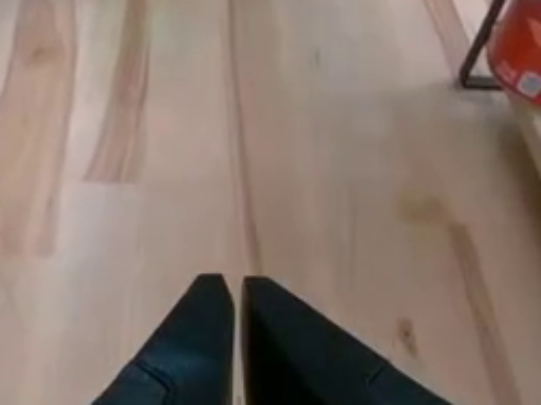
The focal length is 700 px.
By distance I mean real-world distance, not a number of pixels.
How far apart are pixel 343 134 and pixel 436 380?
15.4cm

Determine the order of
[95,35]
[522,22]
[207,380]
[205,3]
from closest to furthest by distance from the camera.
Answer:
[207,380] < [522,22] < [95,35] < [205,3]

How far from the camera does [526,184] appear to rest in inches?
16.62

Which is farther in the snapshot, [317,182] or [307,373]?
[317,182]

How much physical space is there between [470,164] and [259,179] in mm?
127

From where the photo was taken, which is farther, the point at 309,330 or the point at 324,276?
the point at 324,276

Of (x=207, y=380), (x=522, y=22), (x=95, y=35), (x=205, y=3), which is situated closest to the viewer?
(x=207, y=380)

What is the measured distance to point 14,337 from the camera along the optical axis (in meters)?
0.31

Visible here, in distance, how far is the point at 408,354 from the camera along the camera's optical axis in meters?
0.34

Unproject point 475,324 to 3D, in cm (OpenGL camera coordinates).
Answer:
(9.8, -5.9, -35.7)

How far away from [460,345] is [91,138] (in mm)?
220

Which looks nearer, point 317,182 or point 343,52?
point 317,182

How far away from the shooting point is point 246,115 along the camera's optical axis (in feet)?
1.38

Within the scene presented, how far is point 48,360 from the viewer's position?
303 millimetres

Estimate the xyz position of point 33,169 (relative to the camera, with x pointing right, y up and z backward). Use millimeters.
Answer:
(-128, 18, -366)

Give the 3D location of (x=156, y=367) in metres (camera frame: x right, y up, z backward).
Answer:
(-0.012, -0.017, -0.073)

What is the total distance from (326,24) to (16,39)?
20.7 centimetres

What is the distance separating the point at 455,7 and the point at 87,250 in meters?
0.33

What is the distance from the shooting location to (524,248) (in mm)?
392

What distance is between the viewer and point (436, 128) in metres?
0.44

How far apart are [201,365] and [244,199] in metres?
0.31

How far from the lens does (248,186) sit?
1.266 feet

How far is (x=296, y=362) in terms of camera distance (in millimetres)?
76
